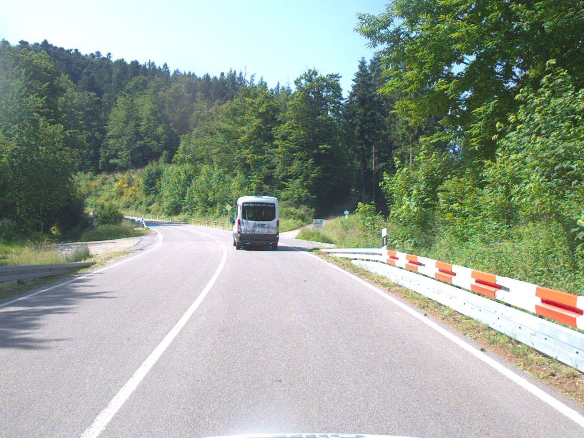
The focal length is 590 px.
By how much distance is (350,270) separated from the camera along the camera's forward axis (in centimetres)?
1728

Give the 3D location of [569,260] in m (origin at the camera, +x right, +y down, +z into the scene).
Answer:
(4.43, 0.63, 9.45)

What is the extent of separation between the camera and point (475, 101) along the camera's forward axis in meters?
19.2

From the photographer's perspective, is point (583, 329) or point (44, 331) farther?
point (44, 331)

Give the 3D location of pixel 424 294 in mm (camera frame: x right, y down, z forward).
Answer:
(2578, 1390, 11502)

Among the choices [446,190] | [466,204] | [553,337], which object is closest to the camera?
[553,337]

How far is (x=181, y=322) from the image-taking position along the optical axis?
28.4 ft

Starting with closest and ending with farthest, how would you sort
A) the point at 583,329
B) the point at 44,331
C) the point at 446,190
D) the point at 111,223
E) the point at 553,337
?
the point at 583,329 → the point at 553,337 → the point at 44,331 → the point at 446,190 → the point at 111,223

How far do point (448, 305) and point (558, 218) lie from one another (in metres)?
2.87

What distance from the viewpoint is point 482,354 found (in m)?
6.65

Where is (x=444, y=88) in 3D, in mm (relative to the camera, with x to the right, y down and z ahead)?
(4602, -3759, 17882)

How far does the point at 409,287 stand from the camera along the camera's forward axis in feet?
40.3

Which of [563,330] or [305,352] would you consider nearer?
[305,352]

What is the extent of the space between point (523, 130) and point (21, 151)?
153 feet

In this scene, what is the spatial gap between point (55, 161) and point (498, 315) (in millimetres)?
53363

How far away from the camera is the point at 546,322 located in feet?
22.2

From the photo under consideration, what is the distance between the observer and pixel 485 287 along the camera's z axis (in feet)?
28.1

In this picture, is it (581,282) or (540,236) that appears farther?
(540,236)

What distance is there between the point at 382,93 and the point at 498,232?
7060mm

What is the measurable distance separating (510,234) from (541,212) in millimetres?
970

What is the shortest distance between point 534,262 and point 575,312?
383cm

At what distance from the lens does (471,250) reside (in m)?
14.5

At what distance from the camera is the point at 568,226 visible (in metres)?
10.4
